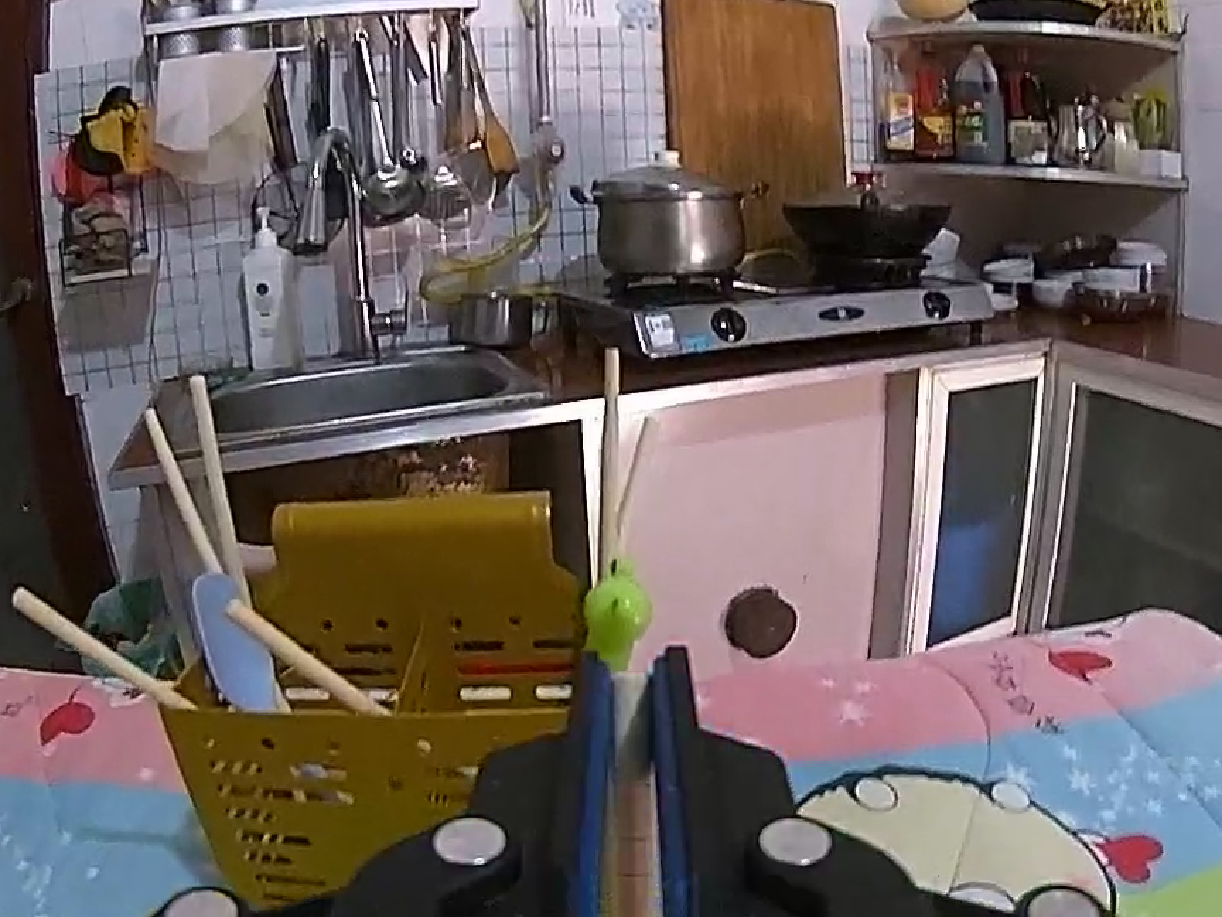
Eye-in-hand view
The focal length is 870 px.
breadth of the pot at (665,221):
9.0 inches.
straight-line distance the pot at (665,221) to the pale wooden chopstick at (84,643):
47.3 inches.
